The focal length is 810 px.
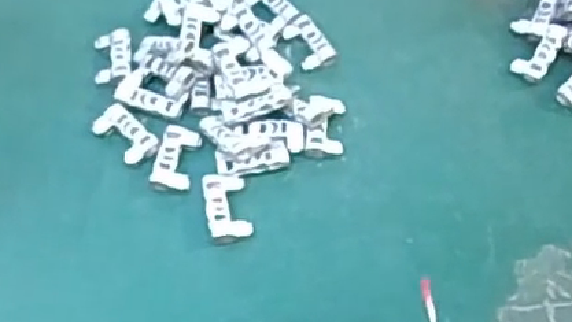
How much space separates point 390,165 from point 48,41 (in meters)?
0.18

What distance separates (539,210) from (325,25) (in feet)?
0.45

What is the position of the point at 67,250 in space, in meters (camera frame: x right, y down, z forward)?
(-0.084, 0.035, 0.323)

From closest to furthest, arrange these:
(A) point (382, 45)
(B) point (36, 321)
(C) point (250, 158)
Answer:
(B) point (36, 321), (C) point (250, 158), (A) point (382, 45)

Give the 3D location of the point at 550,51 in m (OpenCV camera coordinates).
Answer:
(0.123, -0.051, 0.367)

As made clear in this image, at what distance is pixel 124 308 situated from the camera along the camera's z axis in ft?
1.00

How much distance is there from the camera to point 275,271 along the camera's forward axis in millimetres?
315

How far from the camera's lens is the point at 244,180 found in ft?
1.11

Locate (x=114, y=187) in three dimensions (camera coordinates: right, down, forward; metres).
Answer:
(-0.070, 0.011, 0.342)

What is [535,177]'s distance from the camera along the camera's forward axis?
335mm

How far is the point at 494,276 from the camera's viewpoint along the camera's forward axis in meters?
0.31

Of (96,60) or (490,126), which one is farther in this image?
(96,60)

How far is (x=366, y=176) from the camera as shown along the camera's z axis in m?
0.34

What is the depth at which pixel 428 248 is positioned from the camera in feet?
1.04

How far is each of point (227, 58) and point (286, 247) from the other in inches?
3.77

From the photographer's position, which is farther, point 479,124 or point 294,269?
point 479,124

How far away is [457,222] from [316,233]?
0.188 feet

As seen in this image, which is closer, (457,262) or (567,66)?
(457,262)

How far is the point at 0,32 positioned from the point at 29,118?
6.1cm

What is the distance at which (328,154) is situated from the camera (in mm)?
347

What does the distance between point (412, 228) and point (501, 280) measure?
4.1cm

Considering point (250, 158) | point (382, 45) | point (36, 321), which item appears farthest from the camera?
point (382, 45)

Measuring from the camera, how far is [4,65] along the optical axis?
389 mm
